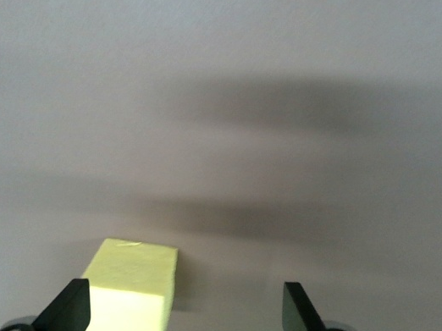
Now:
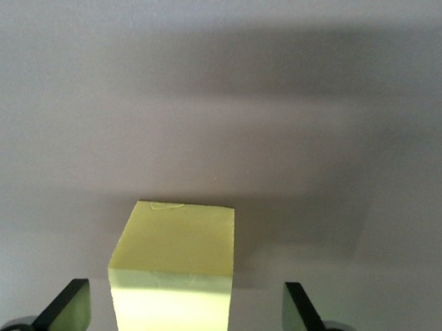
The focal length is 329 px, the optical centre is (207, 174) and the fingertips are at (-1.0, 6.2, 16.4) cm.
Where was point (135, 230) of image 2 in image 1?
[102, 260]
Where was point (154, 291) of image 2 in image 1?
[110, 304]
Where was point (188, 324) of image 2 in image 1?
out of view
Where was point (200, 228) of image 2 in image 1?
[149, 261]
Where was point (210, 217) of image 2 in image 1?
[158, 254]
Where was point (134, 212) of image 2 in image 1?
[102, 247]
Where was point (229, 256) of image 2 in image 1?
[168, 283]
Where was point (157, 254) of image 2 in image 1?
[114, 278]
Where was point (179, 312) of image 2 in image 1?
[127, 321]
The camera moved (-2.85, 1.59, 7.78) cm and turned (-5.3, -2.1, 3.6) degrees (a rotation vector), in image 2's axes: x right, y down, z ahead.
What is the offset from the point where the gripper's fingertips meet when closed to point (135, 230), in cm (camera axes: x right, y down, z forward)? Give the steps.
Match in image 1: (102, 260)
Lens distortion: small, but there's too little parallax to triangulate reliably
Estimated depth ~ 18.3 cm
Right of the camera = (x - centre x) * depth / focal length = (135 - 207) * 18.3 / 329 = -4.0 cm
Down from the camera = (y - centre y) * depth / focal length = (230 - 174) * 18.3 / 329 = 3.1 cm
Offset = (right, down, depth) - fingertips = (-4.0, 3.1, 18.3) - (-1.0, 6.2, 16.4) = (-3.0, -3.1, 1.9) cm
Between the fingers? no
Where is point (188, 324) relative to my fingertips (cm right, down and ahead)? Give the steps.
Match in image 1: out of view, so can't triangulate
Estimated depth ~ 17.2 cm
Right of the camera = (x - centre x) * depth / focal length = (188 - 207) * 17.2 / 329 = -1.0 cm
Down from the camera = (y - centre y) * depth / focal length = (324 - 174) * 17.2 / 329 = 7.8 cm
Offset = (right, down, depth) - fingertips = (-1.0, 7.8, 17.2) - (-1.0, 6.2, 16.4) = (0.0, 1.6, 0.8) cm
Between the fingers? maybe
